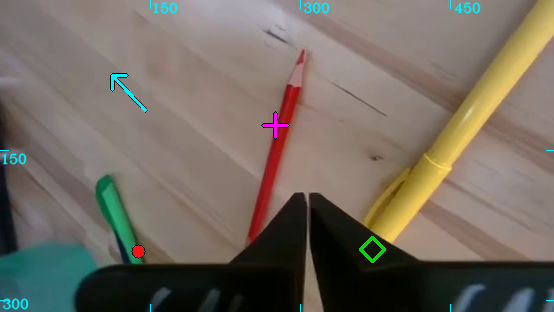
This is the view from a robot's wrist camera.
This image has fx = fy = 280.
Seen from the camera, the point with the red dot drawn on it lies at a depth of 273 millimetres.
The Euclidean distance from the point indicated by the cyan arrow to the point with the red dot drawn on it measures 168 millimetres.
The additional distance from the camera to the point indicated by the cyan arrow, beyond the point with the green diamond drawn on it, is 142 millimetres.
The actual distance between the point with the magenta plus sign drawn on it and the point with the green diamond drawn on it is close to 99 millimetres.
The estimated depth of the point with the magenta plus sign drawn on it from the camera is 152 millimetres.
